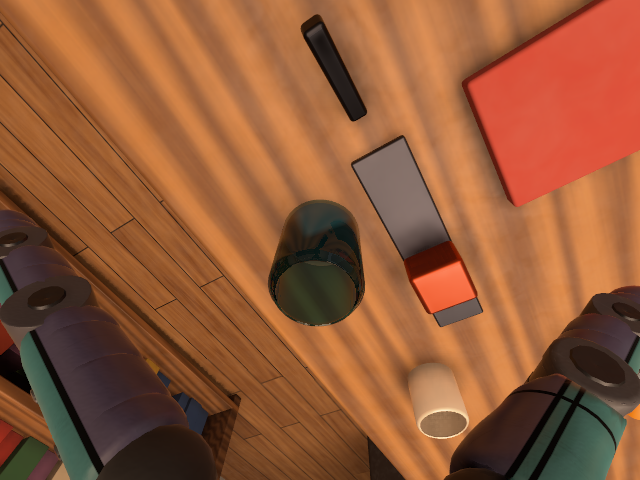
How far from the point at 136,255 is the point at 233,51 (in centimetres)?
123.9

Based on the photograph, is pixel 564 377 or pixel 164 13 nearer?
pixel 564 377

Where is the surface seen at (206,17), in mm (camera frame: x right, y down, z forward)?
(-99, -194, 292)

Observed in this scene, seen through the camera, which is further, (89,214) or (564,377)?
(89,214)

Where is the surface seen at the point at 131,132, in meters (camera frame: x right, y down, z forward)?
(-0.194, -0.111, 0.345)

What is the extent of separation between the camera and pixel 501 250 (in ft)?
1.300

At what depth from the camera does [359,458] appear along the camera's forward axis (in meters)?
2.016

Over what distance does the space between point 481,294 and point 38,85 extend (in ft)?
4.391

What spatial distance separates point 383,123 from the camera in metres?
0.330

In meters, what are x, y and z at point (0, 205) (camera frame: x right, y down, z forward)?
(-1.093, -0.118, 1.148)

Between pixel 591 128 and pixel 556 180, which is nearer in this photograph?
pixel 591 128

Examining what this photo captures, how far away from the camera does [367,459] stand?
6.618 ft

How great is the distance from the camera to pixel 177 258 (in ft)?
4.368

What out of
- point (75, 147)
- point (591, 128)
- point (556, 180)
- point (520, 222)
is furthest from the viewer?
point (75, 147)

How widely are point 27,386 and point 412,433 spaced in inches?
59.14

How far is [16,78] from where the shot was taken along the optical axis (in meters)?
1.020

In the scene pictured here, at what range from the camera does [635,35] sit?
266 mm

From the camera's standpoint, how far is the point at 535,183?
33.1 centimetres

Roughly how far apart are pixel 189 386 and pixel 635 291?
1813 millimetres

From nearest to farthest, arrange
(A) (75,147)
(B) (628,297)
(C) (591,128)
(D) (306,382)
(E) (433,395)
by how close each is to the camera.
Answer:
(B) (628,297) → (C) (591,128) → (E) (433,395) → (A) (75,147) → (D) (306,382)

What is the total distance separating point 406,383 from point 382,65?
448mm

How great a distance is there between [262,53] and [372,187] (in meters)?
0.165

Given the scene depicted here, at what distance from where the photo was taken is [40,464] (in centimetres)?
104.4
